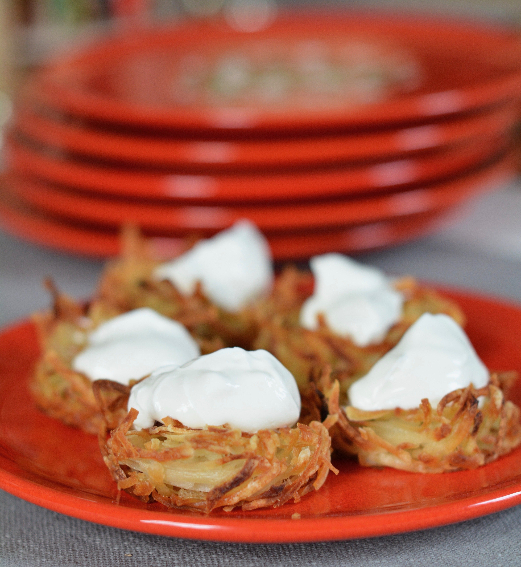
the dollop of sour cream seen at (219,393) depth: 344mm
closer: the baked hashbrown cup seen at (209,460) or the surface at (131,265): The baked hashbrown cup seen at (209,460)
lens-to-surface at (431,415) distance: 359mm
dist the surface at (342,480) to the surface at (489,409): 53mm
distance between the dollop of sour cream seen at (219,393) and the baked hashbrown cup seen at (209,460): 19mm
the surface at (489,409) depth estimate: 369mm
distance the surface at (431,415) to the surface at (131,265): 175mm
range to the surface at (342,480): 352mm
